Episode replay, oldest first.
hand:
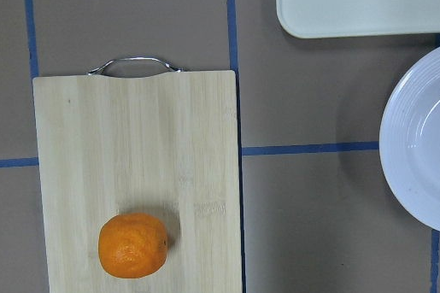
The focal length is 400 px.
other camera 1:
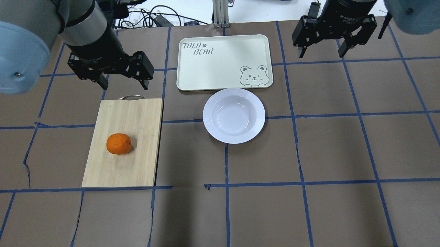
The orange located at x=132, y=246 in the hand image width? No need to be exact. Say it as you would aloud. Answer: Eight centimetres.
